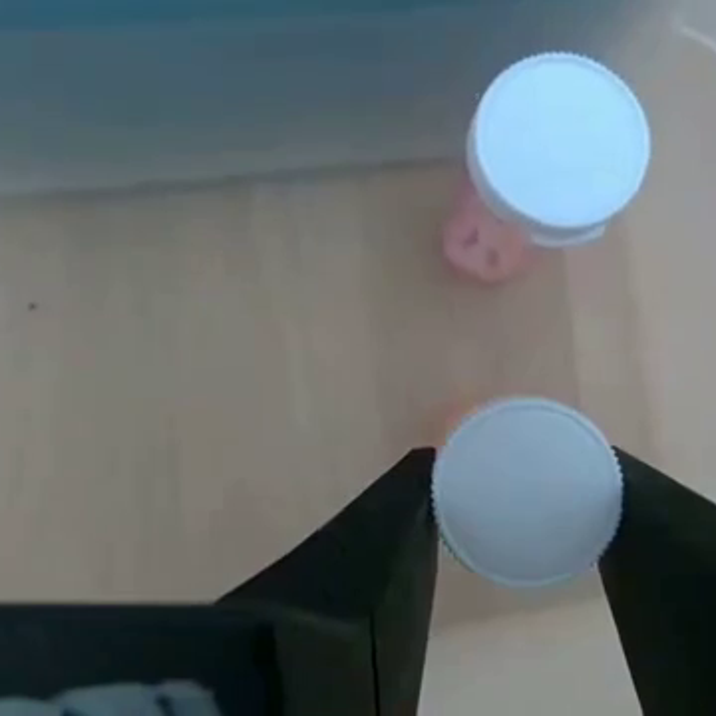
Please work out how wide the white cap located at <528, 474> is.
about 2.6 cm
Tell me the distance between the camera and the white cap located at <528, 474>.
about 8.6 cm
